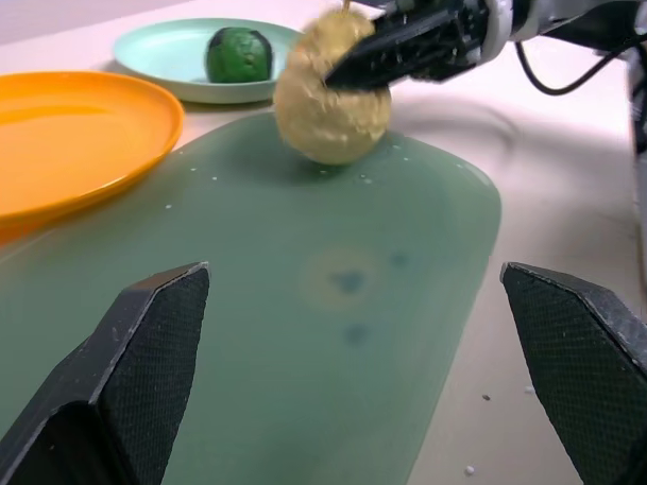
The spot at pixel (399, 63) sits 22.8 centimetres from the camera.
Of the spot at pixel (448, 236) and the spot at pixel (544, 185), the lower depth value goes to the spot at pixel (448, 236).
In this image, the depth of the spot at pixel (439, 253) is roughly 22.5 centimetres.
